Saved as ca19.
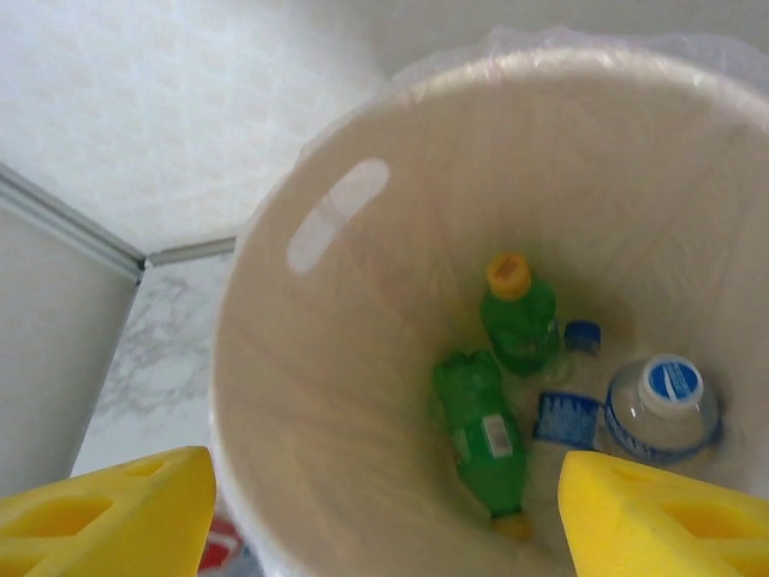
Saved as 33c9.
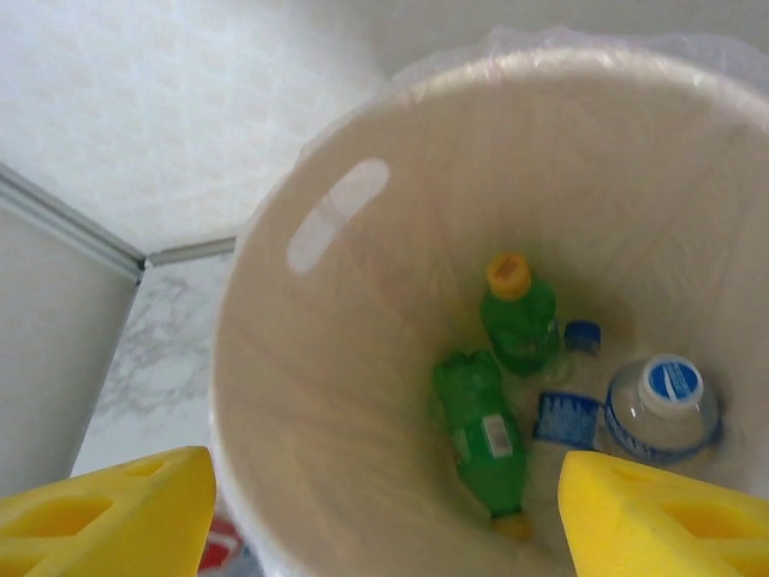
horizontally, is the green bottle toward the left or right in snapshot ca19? Right
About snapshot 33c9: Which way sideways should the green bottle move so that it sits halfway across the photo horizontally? Left
